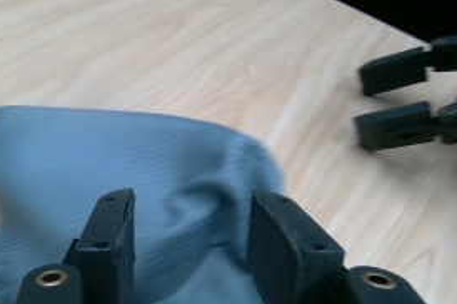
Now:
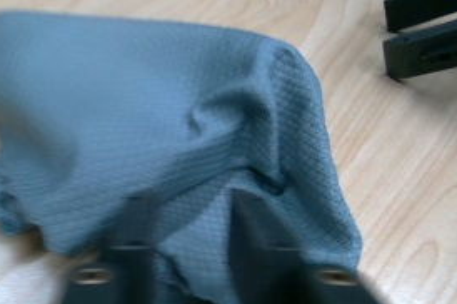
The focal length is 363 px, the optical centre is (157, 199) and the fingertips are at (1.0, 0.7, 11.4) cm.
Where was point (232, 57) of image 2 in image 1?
[205, 150]
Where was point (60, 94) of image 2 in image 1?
[54, 184]
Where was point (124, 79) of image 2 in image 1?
[110, 169]
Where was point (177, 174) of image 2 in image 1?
[156, 260]
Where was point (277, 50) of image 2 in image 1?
[244, 146]
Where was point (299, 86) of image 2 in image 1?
[264, 178]
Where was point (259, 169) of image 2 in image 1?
[232, 249]
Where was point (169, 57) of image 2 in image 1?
[150, 147]
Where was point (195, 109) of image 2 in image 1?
[174, 196]
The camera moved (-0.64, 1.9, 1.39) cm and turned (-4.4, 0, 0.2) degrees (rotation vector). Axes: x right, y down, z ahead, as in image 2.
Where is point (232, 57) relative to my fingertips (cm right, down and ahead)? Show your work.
Match in image 1: (205, 150)
Lens distortion: small
With the camera's turn undone = (205, 150) rotated by (4.4, 0, -0.2) degrees = (205, 121)
Disparity in y = 121 - 57 = 64 px
Pixels from centre = 121 - 199 = -78 px
Depth = (focal length × move down - pixels from centre × move ahead) / disparity = (363 × 1.9 - (-78) × 1.39) / 64 = (689.7 - (-108.42)) / 64 = 798.12 / 64 = 12.5 cm
Right of the camera = (x - centre x) × depth / focal length = (232 - 157) × 12.5 / 363 = 2.6 cm
Down from the camera = (y - centre y) × depth / focal length = (57 - 199) × 12.5 / 363 = -4.9 cm
From the fingertips = (right, down, depth) - fingertips = (2.6, -4.9, 12.5) - (1.0, 0.7, 11.4) = (1.6, -5.6, 1.1) cm
Between the fingers? no
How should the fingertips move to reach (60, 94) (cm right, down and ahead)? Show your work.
Match in image 1: (54, 184)
Lens distortion: small
With the camera's turn undone = (54, 184) rotated by (4.4, 0, -0.2) degrees = (53, 156)
Disparity in y = 156 - 94 = 62 px
Pixels from centre = 156 - 199 = -43 px
Depth = (focal length × move down - pixels from centre × move ahead) / disparity = (363 × 1.9 - (-43) × 1.39) / 62 = (689.7 - (-59.77)) / 62 = 749.47 / 62 = 12.1 cm
Right of the camera = (x - centre x) × depth / focal length = (60 - 157) × 12.1 / 363 = -3.2 cm
Down from the camera = (y - centre y) × depth / focal length = (94 - 199) × 12.1 / 363 = -3.5 cm
From the fingertips = (right, down, depth) - fingertips = (-3.2, -3.5, 12.1) - (1.0, 0.7, 11.4) = (-4.2, -4.2, 0.7) cm
Between the fingers? no
